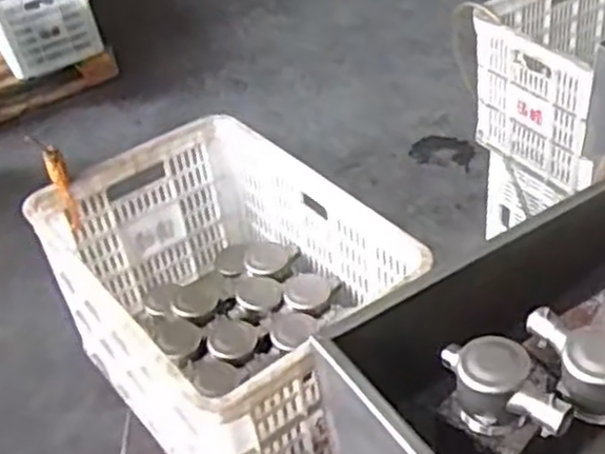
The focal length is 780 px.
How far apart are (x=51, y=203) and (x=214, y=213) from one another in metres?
0.304

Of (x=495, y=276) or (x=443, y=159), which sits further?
(x=443, y=159)

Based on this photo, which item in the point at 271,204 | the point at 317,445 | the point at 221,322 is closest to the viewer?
the point at 317,445

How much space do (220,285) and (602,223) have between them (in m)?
0.578

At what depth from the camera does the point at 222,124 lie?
1329mm

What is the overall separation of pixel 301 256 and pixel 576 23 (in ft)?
3.063

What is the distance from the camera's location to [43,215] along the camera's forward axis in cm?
117.7

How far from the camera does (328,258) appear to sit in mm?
1206

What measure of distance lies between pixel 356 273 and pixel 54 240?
1.438 feet

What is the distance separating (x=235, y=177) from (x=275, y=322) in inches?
13.30

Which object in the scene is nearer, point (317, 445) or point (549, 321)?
point (549, 321)

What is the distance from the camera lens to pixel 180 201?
1.354 meters

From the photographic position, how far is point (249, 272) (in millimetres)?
1243

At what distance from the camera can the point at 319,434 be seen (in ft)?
3.246

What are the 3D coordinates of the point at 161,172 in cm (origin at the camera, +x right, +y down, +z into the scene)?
(-23.1, -9.0, 130.5)

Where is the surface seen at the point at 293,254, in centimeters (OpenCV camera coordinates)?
(-1.5, 4.5, 126.8)

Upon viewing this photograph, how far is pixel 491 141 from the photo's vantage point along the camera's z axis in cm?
170.4

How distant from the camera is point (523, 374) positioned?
734 millimetres

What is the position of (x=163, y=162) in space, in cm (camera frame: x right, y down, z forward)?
(-22.6, -10.5, 129.5)

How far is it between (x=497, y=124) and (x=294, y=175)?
2.141ft

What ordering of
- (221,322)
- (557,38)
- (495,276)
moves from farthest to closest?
1. (557,38)
2. (221,322)
3. (495,276)

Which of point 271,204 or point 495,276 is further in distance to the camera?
point 271,204

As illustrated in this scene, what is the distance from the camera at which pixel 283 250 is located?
1275 mm
